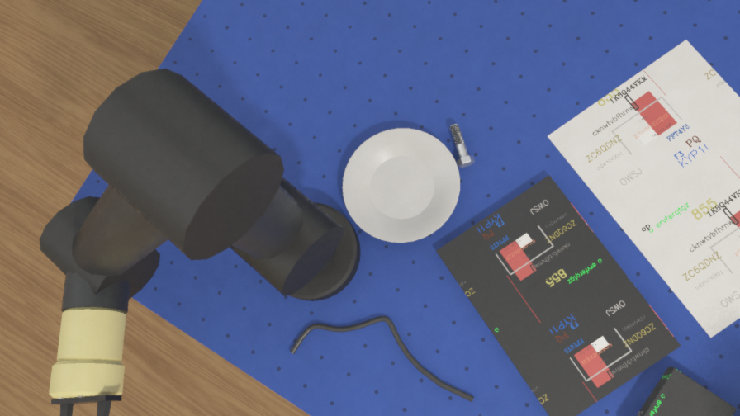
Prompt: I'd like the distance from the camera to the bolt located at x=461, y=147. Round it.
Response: Measured from the camera, the bolt located at x=461, y=147 is 82 cm away.

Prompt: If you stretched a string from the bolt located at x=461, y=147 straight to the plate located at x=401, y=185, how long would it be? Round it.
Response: Measured point to point, the bolt located at x=461, y=147 and the plate located at x=401, y=185 are 9 cm apart.

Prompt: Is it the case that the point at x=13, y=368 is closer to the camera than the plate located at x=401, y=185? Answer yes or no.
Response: No.

